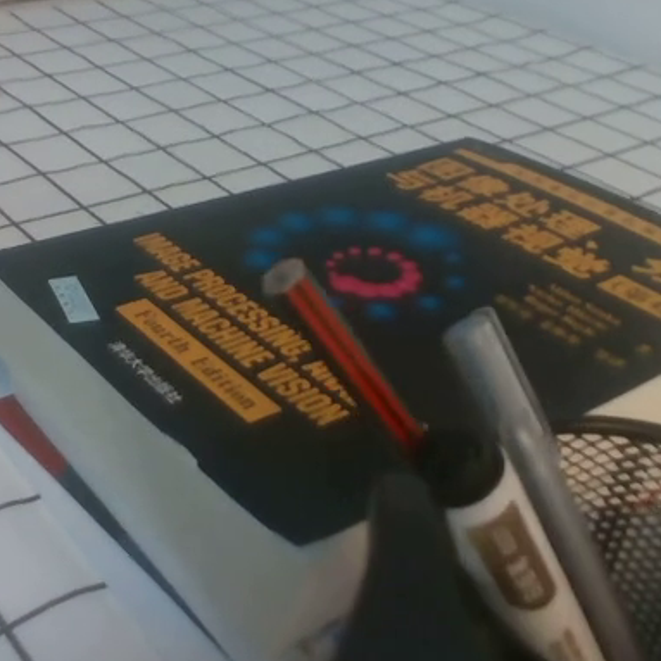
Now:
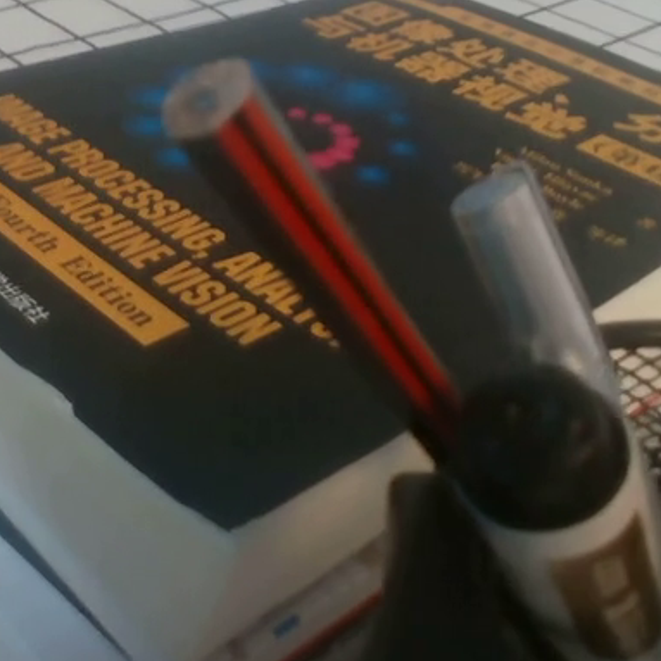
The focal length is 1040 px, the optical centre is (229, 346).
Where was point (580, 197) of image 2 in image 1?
[594, 326]
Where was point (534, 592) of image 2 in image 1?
[458, 554]
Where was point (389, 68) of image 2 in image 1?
[451, 216]
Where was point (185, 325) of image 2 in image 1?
[279, 409]
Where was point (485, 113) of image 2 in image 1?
[526, 255]
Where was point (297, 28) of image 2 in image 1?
[381, 181]
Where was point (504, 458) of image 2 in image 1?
[438, 476]
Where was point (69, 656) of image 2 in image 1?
[184, 648]
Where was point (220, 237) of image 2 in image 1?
[307, 347]
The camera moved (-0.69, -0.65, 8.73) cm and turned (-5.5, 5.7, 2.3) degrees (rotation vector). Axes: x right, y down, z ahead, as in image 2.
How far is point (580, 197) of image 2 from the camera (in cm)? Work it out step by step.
Match in image 1: (594, 326)
Lens distortion: small
Without the rotation = (594, 326) rotated by (5.5, -5.7, -2.3) degrees = (480, 215)
Parallax in x = 480 - 580 = -100 px
Pixels from centre = 480 - 229 = 251 px
Depth = (focal length * move right - pixels from centre * move ahead) / parallax = (1040 * (-0.69) - 251 * 8.73) / (-100) = (-717.6 - 2191.23) / (-100) = -2908.83 / (-100) = 29.1 cm
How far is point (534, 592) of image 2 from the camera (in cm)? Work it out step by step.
Match in image 1: (458, 554)
Lens distortion: small
Without the rotation = (458, 554) rotated by (5.5, -5.7, -2.3) degrees = (355, 442)
Parallax in x = 355 - 534 = -179 px
Pixels from centre = 355 - 229 = 126 px
Depth = (focal length * move right - pixels from centre * move ahead) / parallax = (1040 * (-0.69) - 126 * 8.73) / (-179) = (-717.6 - 1099.98) / (-179) = -1817.58 / (-179) = 10.2 cm
